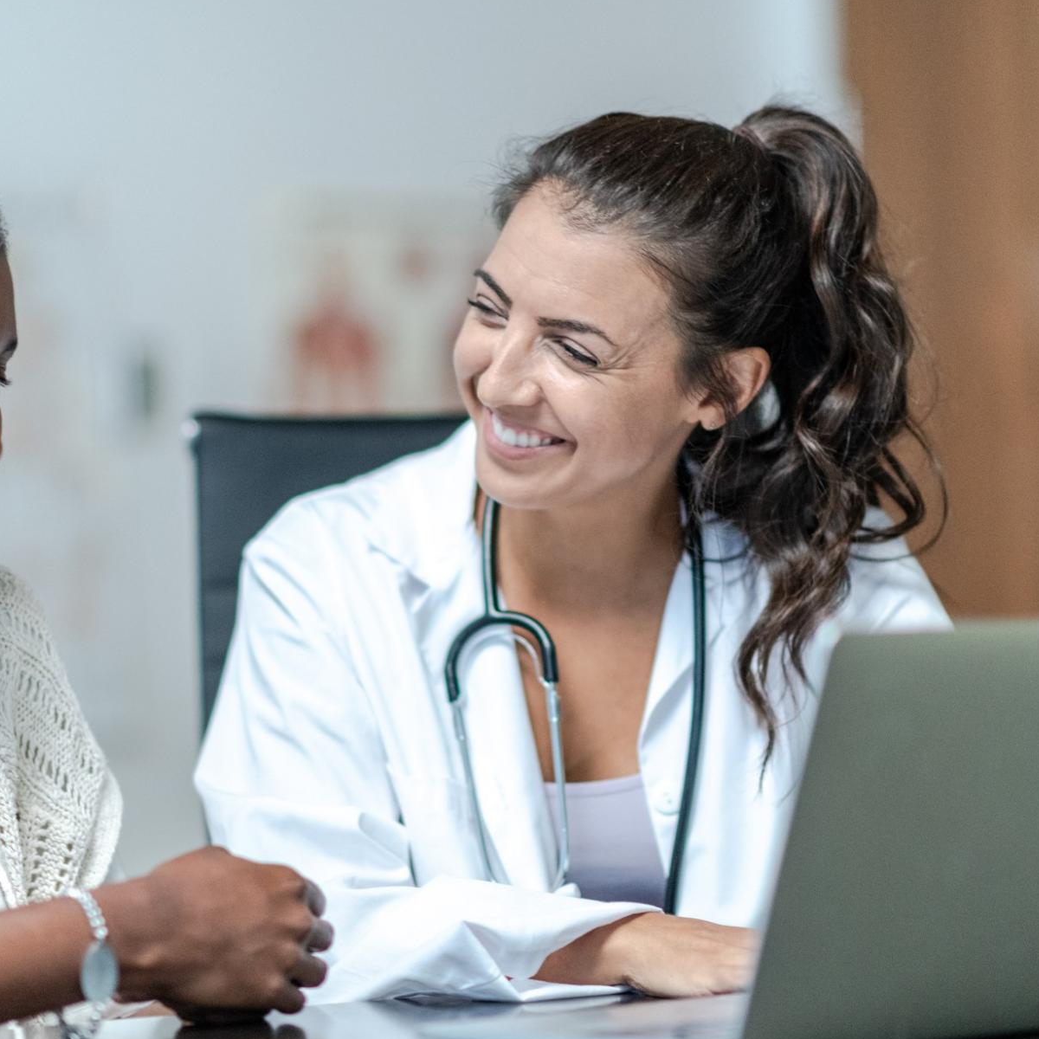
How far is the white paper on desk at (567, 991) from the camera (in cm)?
206.5
